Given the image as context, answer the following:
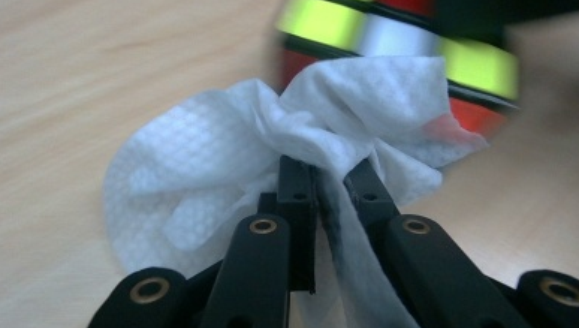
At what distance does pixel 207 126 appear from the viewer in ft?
0.321

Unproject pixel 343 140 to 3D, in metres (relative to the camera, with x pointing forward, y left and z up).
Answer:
(0.085, -0.014, 0.006)

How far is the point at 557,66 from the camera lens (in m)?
0.153

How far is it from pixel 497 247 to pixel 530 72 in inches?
3.57

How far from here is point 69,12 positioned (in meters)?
0.155

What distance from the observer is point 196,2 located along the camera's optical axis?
162 millimetres

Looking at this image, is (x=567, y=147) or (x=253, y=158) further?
(x=567, y=147)

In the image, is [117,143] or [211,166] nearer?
[211,166]

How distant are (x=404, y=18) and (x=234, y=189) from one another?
7.5cm

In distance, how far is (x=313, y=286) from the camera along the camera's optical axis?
3.08 inches

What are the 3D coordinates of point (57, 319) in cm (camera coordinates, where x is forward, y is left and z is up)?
(9.8, 7.0, -4.7)

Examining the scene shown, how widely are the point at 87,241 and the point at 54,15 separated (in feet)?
0.379

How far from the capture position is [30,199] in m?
0.114

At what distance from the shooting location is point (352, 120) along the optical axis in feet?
0.287

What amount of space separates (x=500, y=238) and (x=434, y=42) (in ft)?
0.239

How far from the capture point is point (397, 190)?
0.309 feet

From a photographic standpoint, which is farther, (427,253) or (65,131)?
(65,131)

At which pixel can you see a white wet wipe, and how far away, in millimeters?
(220,171), 98 millimeters
